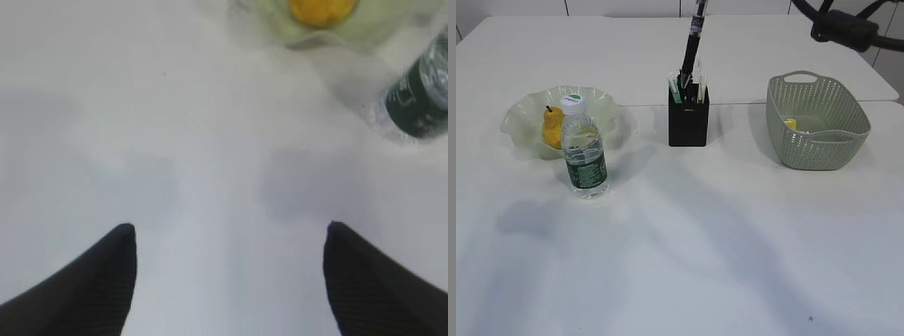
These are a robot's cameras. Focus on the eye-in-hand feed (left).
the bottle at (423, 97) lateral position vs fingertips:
Right by 136 mm.
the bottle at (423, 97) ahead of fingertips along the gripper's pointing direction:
141 mm.
